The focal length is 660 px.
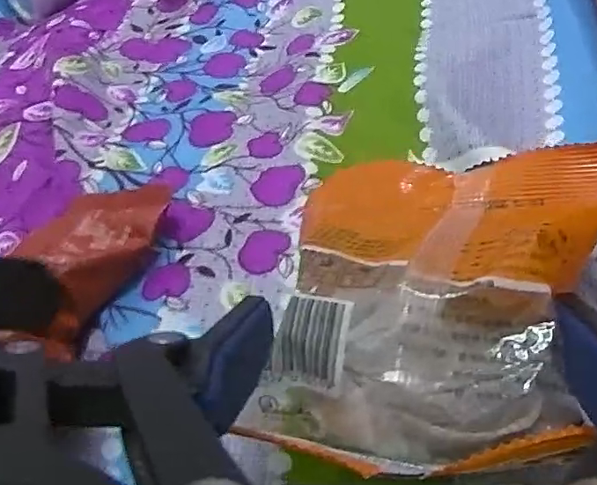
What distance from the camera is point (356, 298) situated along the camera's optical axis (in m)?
0.142

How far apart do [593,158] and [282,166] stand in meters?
0.137

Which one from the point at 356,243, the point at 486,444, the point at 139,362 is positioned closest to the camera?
the point at 139,362

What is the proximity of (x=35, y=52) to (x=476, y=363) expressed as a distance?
335 millimetres

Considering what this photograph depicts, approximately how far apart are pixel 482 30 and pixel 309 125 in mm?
99

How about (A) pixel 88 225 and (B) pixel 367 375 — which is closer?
(B) pixel 367 375

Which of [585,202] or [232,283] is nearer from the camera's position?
[585,202]

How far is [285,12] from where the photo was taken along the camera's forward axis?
1.176ft

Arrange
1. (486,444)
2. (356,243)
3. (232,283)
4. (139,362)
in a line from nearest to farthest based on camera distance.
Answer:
1. (139,362)
2. (486,444)
3. (356,243)
4. (232,283)

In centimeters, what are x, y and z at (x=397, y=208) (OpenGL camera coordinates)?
(2.4, 0.8, -15.8)

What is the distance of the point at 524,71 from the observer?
0.879 ft

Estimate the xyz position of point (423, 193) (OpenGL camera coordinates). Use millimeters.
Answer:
(31, 12, -159)

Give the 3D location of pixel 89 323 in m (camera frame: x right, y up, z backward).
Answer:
(-0.075, -0.030, -0.225)

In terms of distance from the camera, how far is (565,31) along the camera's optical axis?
0.905 ft

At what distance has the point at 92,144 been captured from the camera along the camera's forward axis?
0.937 feet

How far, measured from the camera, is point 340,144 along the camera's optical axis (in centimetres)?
26.2

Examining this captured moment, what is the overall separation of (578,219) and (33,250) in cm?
18.7

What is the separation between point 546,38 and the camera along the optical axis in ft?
0.909

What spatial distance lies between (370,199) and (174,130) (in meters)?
0.157

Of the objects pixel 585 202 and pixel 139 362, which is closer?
pixel 139 362

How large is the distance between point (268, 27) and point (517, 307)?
0.270 metres

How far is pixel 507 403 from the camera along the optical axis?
0.418ft

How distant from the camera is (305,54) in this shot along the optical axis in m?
0.321
